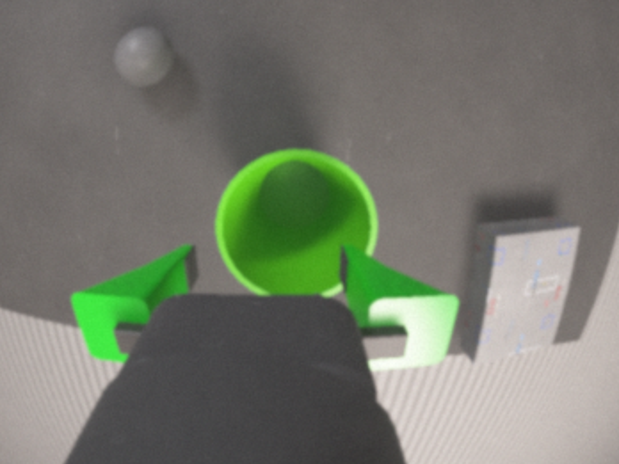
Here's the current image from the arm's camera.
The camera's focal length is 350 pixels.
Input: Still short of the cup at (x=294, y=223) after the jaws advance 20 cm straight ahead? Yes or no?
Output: No.
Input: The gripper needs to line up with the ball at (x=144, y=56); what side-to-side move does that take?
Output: 8.3 cm to the left.
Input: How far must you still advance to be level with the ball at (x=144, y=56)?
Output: Looks like 7.9 cm.
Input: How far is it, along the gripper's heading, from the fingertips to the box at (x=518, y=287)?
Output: 8.1 cm along the approach axis.
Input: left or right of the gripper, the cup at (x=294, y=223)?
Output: Going by the photo, right.
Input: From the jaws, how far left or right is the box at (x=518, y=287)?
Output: Just about 20.5 cm to the right.
